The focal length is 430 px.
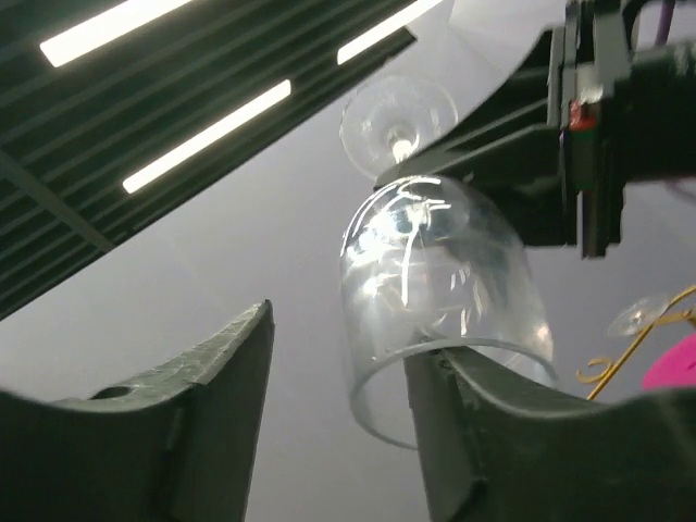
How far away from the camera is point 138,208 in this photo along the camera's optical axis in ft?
8.684

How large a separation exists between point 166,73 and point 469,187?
7.504 ft

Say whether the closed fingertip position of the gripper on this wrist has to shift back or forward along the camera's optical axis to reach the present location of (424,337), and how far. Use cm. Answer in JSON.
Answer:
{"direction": "back", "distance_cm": 3.4}

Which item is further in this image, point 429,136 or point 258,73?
point 258,73

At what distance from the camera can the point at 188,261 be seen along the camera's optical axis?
0.807 metres

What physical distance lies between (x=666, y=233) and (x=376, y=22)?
8.887 ft

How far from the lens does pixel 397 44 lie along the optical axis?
3.465 metres

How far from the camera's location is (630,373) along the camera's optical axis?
30.92 inches

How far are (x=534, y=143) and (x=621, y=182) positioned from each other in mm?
47

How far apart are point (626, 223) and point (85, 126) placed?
2121 mm

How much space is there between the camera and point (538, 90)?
0.619 feet

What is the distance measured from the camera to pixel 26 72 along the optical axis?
1.591 meters

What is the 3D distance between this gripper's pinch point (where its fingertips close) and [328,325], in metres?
0.642

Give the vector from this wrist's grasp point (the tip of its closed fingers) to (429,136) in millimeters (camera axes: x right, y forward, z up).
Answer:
(46, 60, 82)

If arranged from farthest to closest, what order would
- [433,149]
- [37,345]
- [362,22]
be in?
1. [362,22]
2. [37,345]
3. [433,149]

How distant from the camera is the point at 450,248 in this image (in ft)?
0.449

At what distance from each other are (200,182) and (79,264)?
3.037 feet

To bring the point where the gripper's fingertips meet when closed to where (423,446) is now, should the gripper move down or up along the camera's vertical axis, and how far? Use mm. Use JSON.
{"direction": "down", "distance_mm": 32}

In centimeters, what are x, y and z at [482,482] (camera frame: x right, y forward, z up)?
(2.3, 7.0, -3.6)

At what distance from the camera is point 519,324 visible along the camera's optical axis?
0.399 feet

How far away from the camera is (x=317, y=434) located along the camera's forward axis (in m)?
0.720

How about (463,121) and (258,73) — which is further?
(258,73)

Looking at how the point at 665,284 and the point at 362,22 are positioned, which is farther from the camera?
the point at 362,22

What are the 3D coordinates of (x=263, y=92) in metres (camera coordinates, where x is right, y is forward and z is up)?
(-0.482, 2.689, 1.081)

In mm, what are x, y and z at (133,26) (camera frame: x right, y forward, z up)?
(-829, 1690, 951)

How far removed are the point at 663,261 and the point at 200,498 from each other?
1.048m

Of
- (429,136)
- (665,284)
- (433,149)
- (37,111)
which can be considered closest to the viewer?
(433,149)
